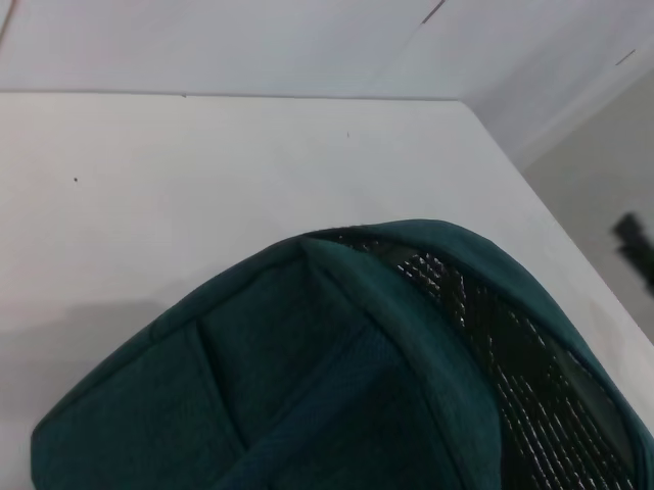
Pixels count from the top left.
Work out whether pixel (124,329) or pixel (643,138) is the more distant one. pixel (643,138)
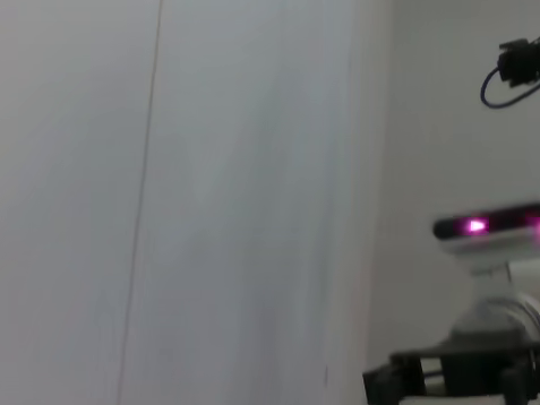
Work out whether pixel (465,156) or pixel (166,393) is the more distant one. pixel (465,156)
